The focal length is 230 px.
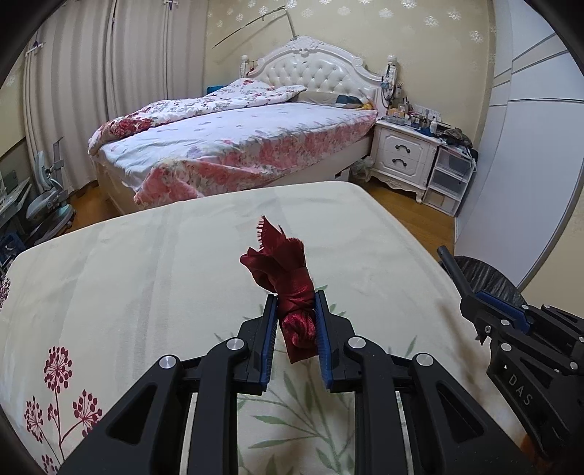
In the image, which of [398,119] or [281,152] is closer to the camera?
[281,152]

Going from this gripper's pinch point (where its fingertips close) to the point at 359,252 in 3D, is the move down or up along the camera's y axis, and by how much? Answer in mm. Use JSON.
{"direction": "up", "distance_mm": 27}

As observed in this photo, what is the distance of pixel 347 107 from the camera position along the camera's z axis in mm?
1499

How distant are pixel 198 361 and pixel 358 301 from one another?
154mm

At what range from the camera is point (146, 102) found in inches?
71.34

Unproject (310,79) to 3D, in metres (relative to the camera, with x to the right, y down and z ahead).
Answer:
(0.158, -1.691, 1.820)

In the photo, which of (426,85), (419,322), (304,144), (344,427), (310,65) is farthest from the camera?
(310,65)

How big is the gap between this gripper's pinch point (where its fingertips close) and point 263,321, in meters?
0.040

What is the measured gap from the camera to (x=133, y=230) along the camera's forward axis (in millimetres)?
254

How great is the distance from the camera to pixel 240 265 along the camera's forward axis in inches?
8.68

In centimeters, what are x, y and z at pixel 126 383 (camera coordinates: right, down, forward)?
(-13.4, 10.9, 11.3)

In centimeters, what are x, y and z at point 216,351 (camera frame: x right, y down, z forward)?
(-2.8, 3.7, 6.9)

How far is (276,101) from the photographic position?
5.030 ft

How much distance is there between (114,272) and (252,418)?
21.6 centimetres

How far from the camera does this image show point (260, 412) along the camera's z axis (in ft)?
0.389

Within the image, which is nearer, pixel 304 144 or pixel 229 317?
pixel 229 317

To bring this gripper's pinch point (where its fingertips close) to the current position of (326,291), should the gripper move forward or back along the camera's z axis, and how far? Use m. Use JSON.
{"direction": "forward", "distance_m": 0.070}

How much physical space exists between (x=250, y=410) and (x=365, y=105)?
2.144 m

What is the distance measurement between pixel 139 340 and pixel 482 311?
0.267 meters

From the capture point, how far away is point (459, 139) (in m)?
1.216

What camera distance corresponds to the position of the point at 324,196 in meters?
0.328

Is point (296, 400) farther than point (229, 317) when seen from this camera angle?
No

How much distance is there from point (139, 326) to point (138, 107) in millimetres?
2883

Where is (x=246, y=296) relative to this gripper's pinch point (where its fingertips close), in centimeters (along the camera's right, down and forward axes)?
(-4.3, 1.0, 6.2)

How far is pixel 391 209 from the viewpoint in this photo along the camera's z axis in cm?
152.4

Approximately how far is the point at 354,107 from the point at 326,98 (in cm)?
25.3

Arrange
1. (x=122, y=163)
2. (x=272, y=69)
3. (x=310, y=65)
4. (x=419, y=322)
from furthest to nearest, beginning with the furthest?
(x=272, y=69), (x=310, y=65), (x=122, y=163), (x=419, y=322)
